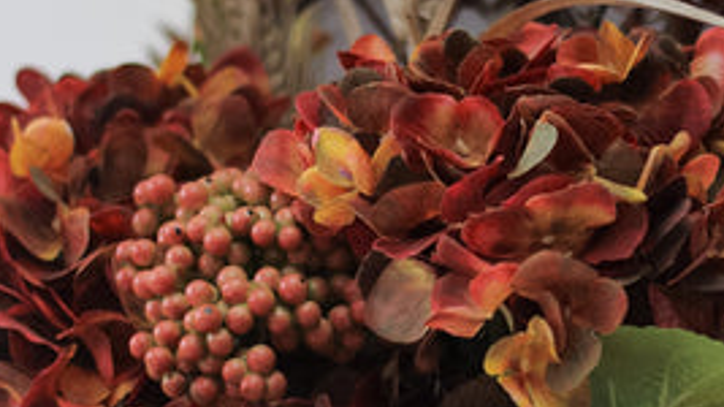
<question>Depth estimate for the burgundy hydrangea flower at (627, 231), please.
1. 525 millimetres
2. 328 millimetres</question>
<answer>1</answer>
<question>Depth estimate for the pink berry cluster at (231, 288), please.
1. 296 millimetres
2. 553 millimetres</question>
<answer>2</answer>
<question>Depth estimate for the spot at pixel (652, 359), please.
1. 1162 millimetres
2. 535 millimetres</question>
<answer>2</answer>
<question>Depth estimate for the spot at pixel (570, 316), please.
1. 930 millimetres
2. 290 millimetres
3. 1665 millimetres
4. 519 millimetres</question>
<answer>4</answer>
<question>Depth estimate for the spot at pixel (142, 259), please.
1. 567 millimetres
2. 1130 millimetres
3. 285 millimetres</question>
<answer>1</answer>
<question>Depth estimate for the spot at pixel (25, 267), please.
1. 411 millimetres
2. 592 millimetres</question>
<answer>2</answer>
